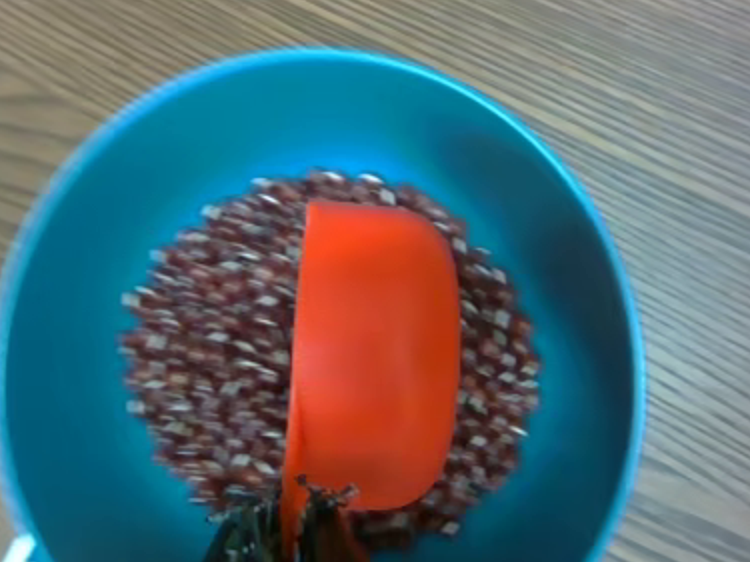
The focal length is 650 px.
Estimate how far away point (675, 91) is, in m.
0.249
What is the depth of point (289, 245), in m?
0.210
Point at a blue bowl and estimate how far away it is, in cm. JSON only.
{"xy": [281, 111], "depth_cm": 18.9}
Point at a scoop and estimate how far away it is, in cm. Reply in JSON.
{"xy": [379, 321], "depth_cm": 10.6}
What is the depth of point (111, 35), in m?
0.300
